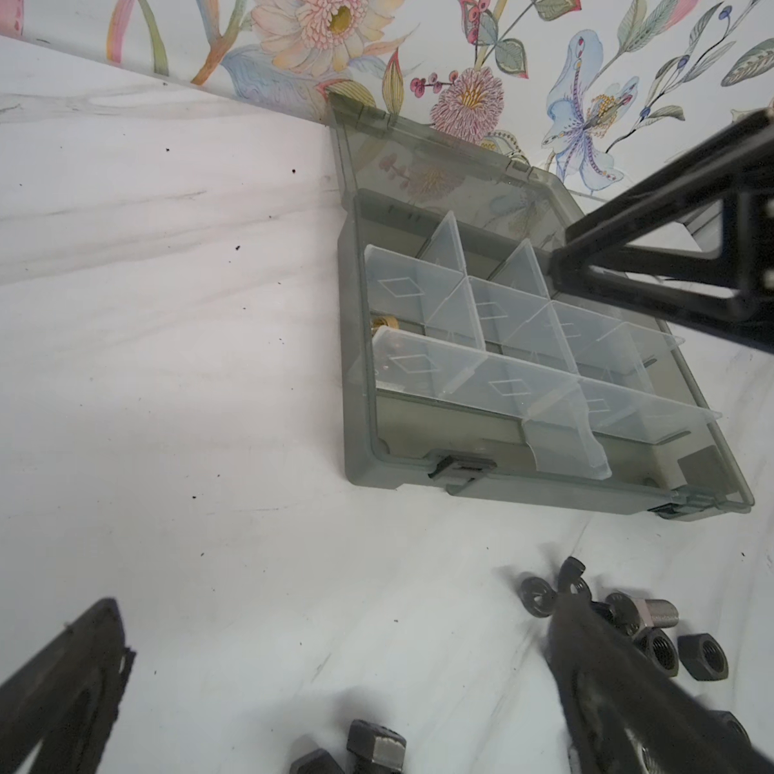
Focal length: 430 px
> how to center the jaws on the small black six-sided metal nut seen at <704, 659>? left or right, up or down, how much
Give it in cm. Digits only. Count right and up as positive.
(22.0, -17.2)
